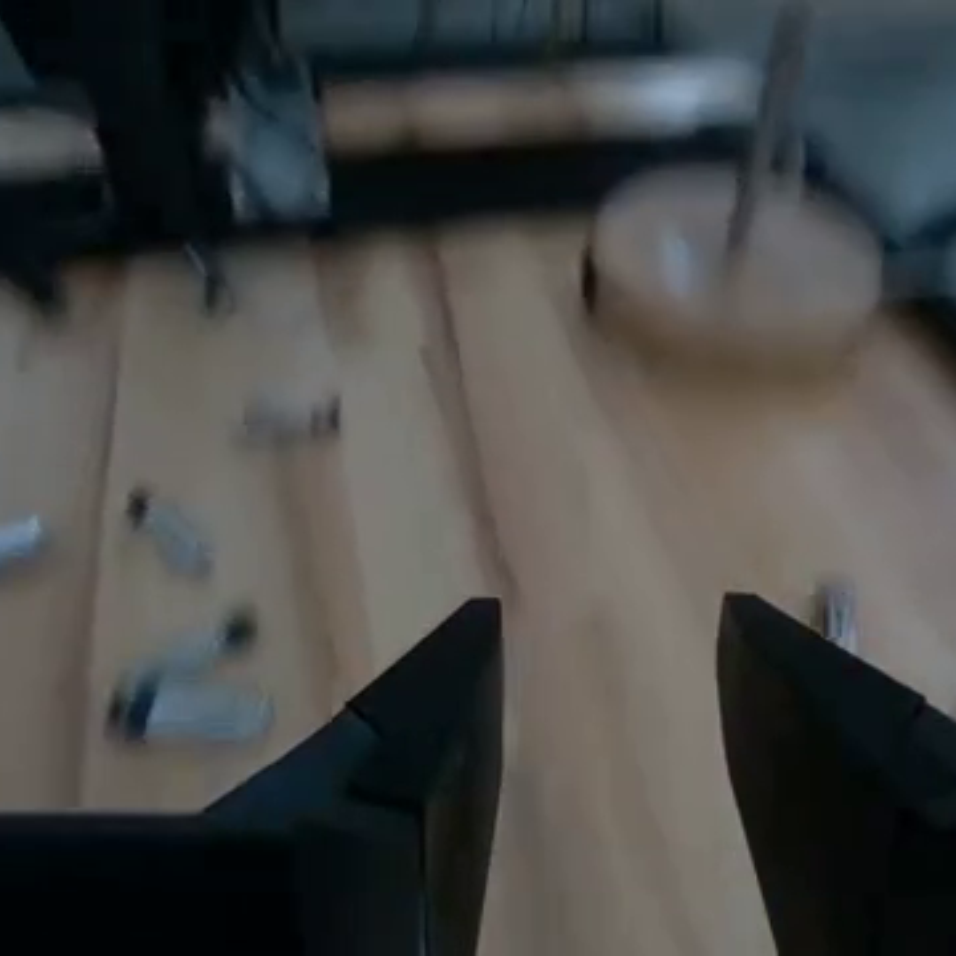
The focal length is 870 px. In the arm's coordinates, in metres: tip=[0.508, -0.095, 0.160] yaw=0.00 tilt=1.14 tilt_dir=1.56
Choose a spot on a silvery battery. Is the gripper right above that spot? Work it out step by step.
Silvery battery: at (163, 713)
Where the gripper would land: below the image
Gap right in the image: about -0.116 m
Gap up in the image: about 0.077 m
Image right, in the arm's axes = (cos(yaw), sin(yaw)) = (cos(0.00), sin(0.00)) = (1.000, 0.000)
Image up, in the arm's axes = (-sin(yaw), cos(yaw)) = (0.000, 1.000)
Move = gap right * image right + gap up * image up = -0.116 * (1.000, 0.000) + 0.077 * (0.000, 1.000) = (-0.116, 0.077) m
New position = tip + move = (0.508, -0.095) + (-0.116, 0.077) = (0.392, -0.018) m
Length of the move = sqrt((-0.116)^2 + 0.077^2) = 0.139 m
Lined up (within 0.02 m)? 0.139 >= 0.02, so no
